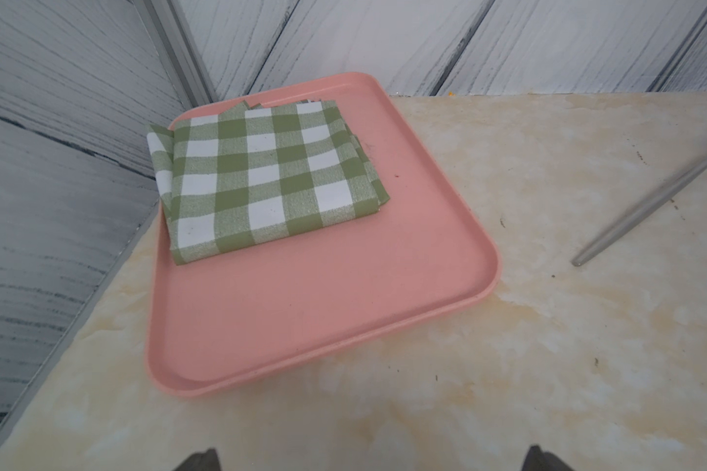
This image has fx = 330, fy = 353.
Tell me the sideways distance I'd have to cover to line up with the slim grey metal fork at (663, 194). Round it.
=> Right by 9 in
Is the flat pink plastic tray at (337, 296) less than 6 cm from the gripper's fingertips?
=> Nope
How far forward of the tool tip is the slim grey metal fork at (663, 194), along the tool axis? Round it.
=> 7 in
